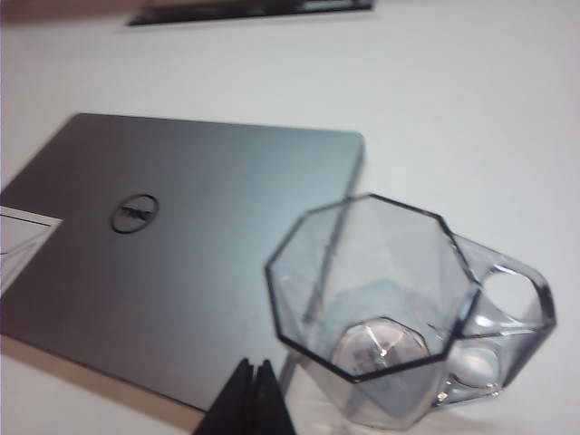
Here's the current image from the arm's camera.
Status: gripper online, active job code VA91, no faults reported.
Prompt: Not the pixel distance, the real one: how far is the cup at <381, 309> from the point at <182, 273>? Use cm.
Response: 13.5 cm

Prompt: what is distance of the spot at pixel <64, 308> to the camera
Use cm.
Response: 28.9 cm

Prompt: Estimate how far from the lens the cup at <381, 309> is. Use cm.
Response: 25.7 cm

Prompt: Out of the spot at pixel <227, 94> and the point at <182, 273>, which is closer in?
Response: the point at <182, 273>

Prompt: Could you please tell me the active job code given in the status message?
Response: The active job code is VA91.

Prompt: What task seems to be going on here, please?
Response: Possibly reaching for the clear cup.

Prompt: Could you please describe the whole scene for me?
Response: A clear, faceted cup with a handle stands in the foreground, next to a closed grey laptop with a round logo on its lid. Both are on a pale surface, with part of another dark object at the top edge. The dark tip of what appears to be the gripper shows at the bottom of the view.

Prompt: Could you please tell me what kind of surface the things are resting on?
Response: They are resting on a plain, whitish, table-like surface.

